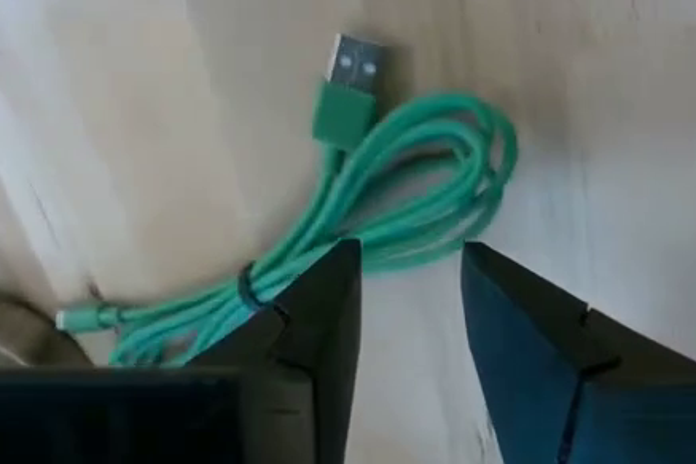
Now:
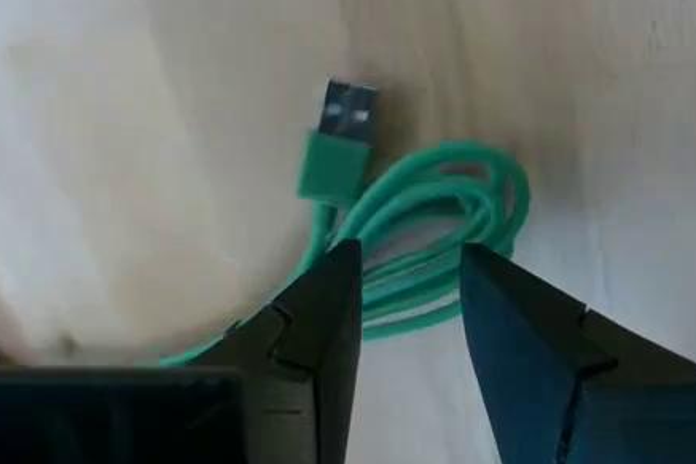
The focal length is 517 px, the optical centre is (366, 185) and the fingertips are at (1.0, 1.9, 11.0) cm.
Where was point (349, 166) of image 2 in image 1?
[357, 115]
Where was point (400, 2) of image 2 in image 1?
out of view
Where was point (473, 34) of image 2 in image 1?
out of view
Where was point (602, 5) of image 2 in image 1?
out of view
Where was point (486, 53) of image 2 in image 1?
[485, 14]
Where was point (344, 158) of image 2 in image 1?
[353, 108]
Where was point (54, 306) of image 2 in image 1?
[81, 256]
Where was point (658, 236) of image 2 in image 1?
[634, 186]
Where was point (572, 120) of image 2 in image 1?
[560, 79]
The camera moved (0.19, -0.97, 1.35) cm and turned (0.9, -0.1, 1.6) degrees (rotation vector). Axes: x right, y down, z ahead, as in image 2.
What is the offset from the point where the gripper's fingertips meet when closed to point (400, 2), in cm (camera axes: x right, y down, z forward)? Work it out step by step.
Same point in image 1: out of view, so can't triangulate
Estimated depth ~ 10.7 cm
Right of the camera = (x - centre x) * depth / focal length = (400 - 366) * 10.7 / 517 = 0.7 cm
Down from the camera = (y - centre y) * depth / focal length = (2 - 185) * 10.7 / 517 = -3.8 cm
From the fingertips = (right, down, depth) - fingertips = (0.7, -3.8, 10.7) - (1.0, 1.9, 11.0) = (-0.3, -5.7, -0.3) cm
Would closing now pinch that exact spot? no
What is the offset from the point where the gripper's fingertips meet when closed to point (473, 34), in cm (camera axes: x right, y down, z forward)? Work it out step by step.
Same point in image 1: out of view, so can't triangulate
Estimated depth ~ 10.6 cm
Right of the camera = (x - centre x) * depth / focal length = (473 - 366) * 10.6 / 517 = 2.2 cm
Down from the camera = (y - centre y) * depth / focal length = (34 - 185) * 10.6 / 517 = -3.1 cm
From the fingertips = (right, down, depth) - fingertips = (2.2, -3.1, 10.6) - (1.0, 1.9, 11.0) = (1.2, -5.0, -0.4) cm
Would closing now pinch that exact spot? no
